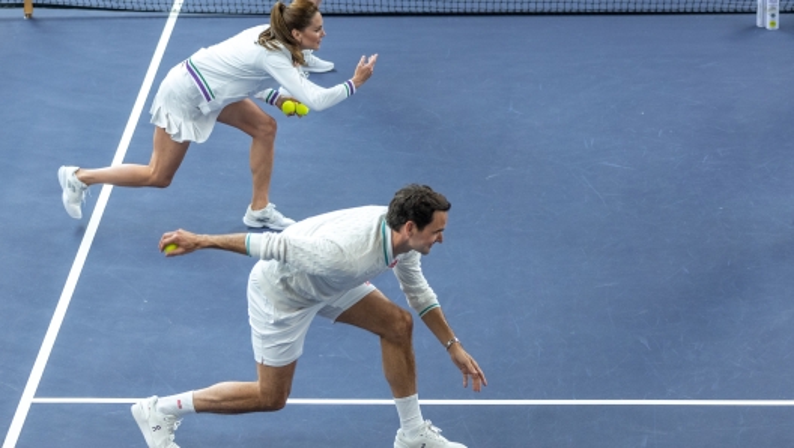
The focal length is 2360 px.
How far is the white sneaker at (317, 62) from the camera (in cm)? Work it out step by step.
Edges: (303, 67), (334, 66)
True size parallel to the image plane ≈ 27.1 cm
Apparent size = √((334 − 303)² + (67 − 66)²) = 31 px
Depth = focal length × true size ÷ apparent size = 2360 × 27.1 ÷ 31 = 2063.1 cm
